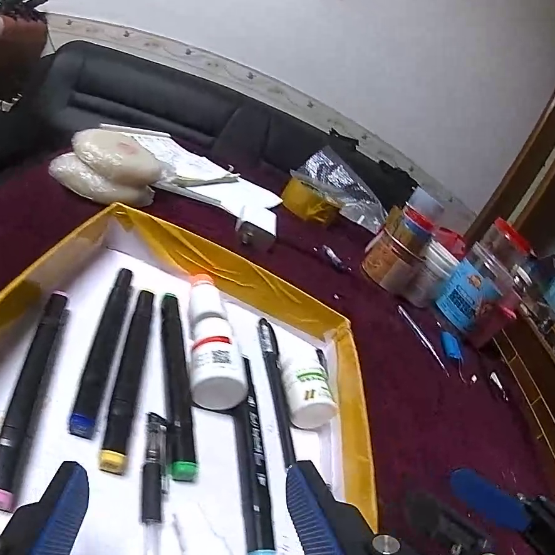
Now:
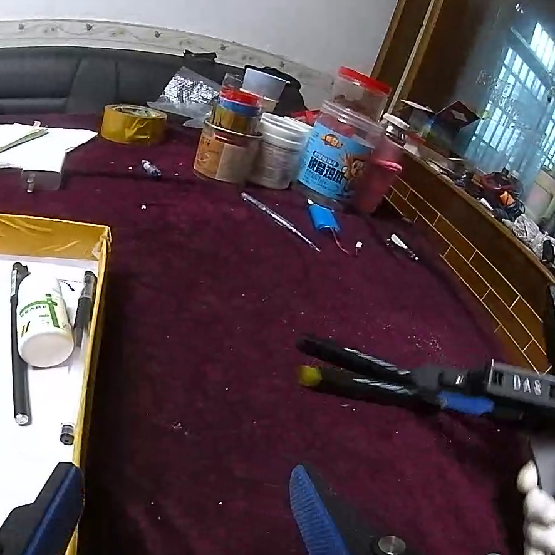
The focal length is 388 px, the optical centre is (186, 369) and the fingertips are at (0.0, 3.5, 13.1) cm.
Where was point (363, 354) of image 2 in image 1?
[479, 476]
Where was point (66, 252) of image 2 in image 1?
[303, 325]
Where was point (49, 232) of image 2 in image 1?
[297, 302]
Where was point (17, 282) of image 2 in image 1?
[272, 340]
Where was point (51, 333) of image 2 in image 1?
[329, 405]
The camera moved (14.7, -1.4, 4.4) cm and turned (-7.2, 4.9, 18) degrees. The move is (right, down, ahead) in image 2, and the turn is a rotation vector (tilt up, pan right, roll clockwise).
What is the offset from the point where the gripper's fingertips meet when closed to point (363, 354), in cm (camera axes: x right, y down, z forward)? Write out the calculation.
Match in image 1: (479, 476)
Lens distortion: too large to triangulate
Estimated depth ≈ 29.1 cm
Right of the camera ≈ 14.4 cm
Down from the camera ≈ -1.2 cm
From the fingertips = (right, down, depth) − fingertips = (14.4, -1.2, 29.1) − (0.0, 3.5, 13.1) = (14.4, -4.7, 16.0) cm
Between the fingers? no
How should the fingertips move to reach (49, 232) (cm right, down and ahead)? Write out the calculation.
Match in image 1: (297, 302)
Lens distortion: too large to triangulate
Estimated depth ≈ 27.0 cm
Right of the camera ≈ -10.5 cm
Down from the camera ≈ -10.5 cm
From the fingertips = (right, down, depth) − fingertips = (-10.5, -10.5, 27.0) − (0.0, 3.5, 13.1) = (-10.5, -14.0, 13.9) cm
Between the fingers? no
